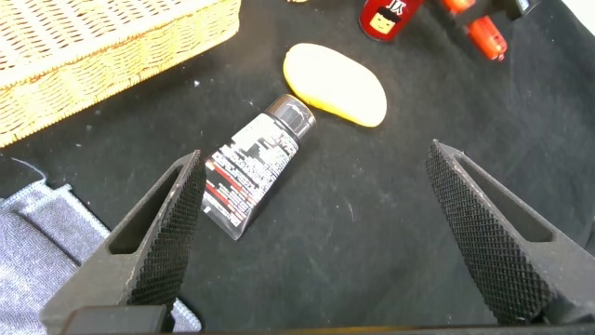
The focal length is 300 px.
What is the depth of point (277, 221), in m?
0.278
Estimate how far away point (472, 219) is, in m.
0.094
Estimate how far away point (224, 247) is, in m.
0.258
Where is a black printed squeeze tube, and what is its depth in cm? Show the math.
Position in the image: (252, 172)
Endpoints: (211, 217), (291, 95)
Apparent size = √((291 − 211)² + (217 − 95)²) = 146 px
Real size ≈ 13.1 cm
Distance from the camera = focal length × real size ÷ apparent size = 300 × 13.1 ÷ 146 = 26.9 cm
